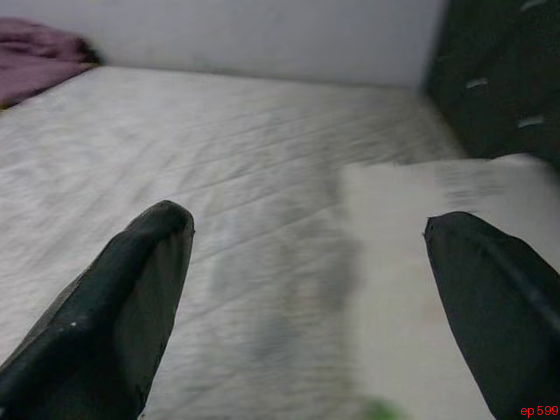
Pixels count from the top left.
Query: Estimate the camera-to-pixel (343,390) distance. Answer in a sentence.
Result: Pixel (343,390) is at a depth of 43.0 centimetres.
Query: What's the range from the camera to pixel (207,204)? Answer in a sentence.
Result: The camera sees pixel (207,204) at a depth of 70.9 centimetres.
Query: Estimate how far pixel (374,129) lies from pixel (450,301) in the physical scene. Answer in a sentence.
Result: Between pixel (450,301) and pixel (374,129), the distance is 98.1 centimetres.
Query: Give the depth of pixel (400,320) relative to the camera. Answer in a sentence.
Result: Relative to the camera, pixel (400,320) sits at a depth of 37.0 centimetres.
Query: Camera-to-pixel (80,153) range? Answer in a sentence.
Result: From where the picture was taken, pixel (80,153) is about 85.0 centimetres away.
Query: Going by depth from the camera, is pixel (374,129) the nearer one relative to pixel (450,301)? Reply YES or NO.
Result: NO
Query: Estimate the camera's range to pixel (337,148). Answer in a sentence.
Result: The estimated depth of pixel (337,148) from the camera is 91.8 centimetres.
